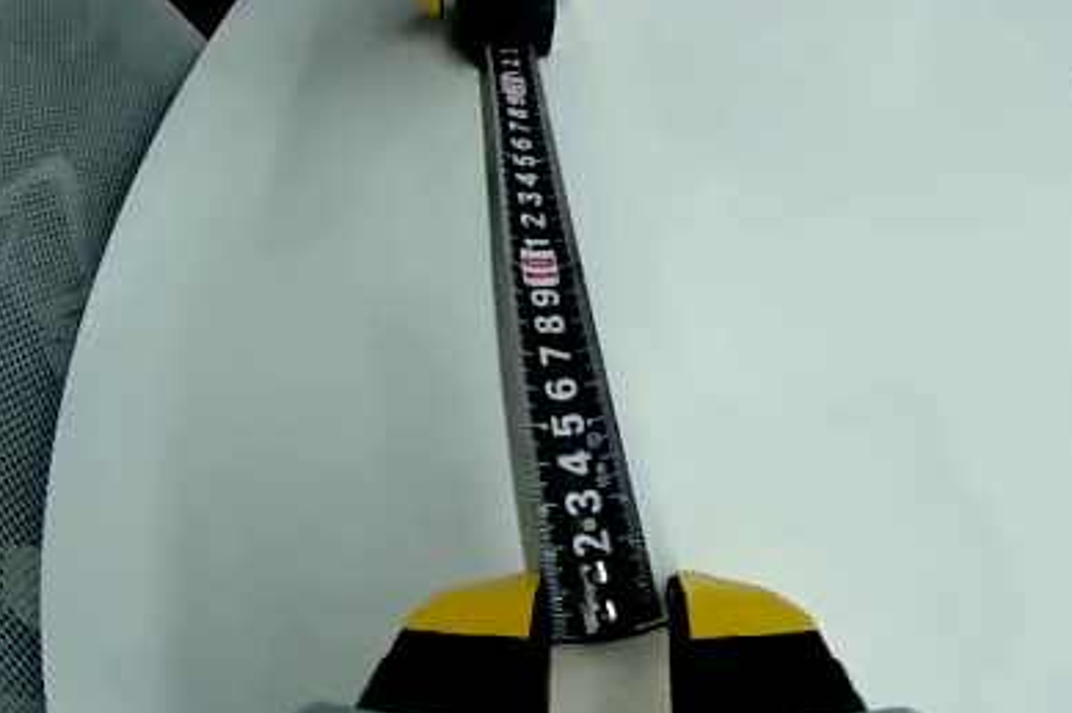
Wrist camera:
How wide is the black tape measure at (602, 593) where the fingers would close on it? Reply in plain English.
That'd be about 26 millimetres.
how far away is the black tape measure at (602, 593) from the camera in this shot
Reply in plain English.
Roughly 116 millimetres.
